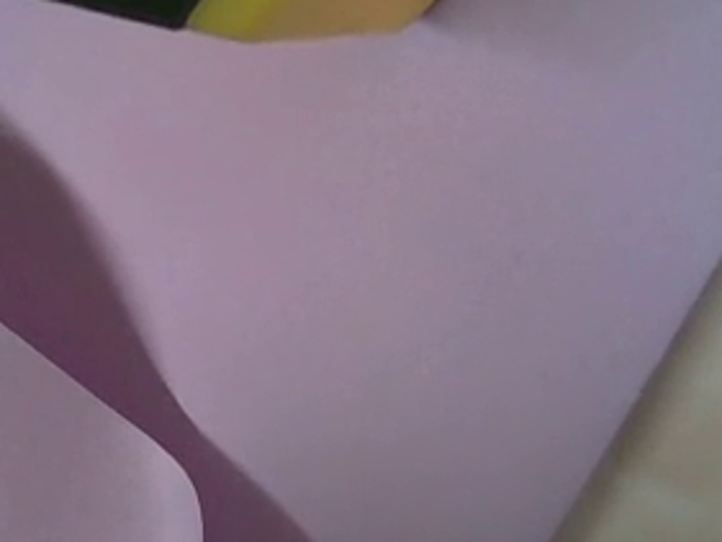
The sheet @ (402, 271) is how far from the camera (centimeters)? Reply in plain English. The camera is separated from the sheet @ (402, 271) by 9.7 cm.
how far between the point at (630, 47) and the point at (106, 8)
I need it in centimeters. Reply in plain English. As the crow flies, the point at (630, 47) to the point at (106, 8) is 5.3 cm.
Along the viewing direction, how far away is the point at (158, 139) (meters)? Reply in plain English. The point at (158, 139) appears at a camera distance of 0.105 m.
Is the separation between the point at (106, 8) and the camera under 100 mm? yes
